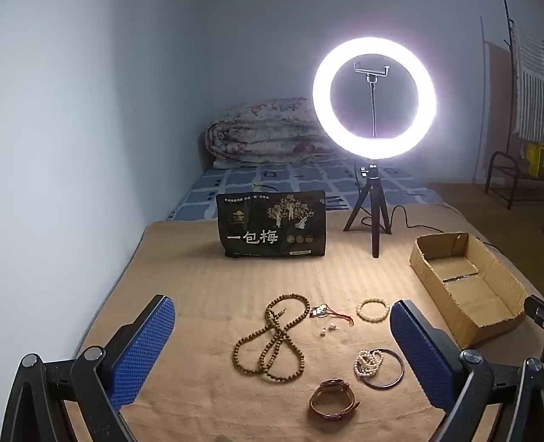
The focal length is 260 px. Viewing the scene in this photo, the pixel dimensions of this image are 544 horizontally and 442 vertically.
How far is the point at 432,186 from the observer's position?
179.7 cm

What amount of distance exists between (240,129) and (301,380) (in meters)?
1.147

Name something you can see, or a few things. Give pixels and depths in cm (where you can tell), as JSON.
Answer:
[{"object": "tripod", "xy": [374, 102], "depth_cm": 46.8}, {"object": "brown leather watch", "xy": [332, 398], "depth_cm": 28.3}, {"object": "cream bead bracelet", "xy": [372, 309]}, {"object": "long wooden bead necklace", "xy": [268, 343]}, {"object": "black snack bag", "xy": [273, 225], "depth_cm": 57.1}, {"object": "folded quilt", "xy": [266, 132], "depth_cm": 124.6}]

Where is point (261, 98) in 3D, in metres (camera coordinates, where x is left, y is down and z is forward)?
(0.072, -0.807, 1.591)

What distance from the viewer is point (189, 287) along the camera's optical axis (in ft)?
1.673

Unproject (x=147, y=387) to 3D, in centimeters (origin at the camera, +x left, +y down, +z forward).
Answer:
(19.0, 24.8, 30.2)

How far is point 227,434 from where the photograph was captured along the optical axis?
0.245 meters

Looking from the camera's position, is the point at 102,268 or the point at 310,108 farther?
the point at 310,108

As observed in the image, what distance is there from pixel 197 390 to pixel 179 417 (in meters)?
0.052

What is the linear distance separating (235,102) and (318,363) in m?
1.640

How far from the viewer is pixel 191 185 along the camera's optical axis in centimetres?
114.1

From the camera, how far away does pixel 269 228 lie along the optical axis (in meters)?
0.573

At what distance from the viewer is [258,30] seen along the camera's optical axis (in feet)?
4.525

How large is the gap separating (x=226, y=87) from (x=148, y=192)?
114.2cm

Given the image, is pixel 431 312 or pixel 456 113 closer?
pixel 431 312

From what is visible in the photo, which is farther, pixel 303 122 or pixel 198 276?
pixel 303 122

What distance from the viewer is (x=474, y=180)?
6.025 ft

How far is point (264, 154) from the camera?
1292mm
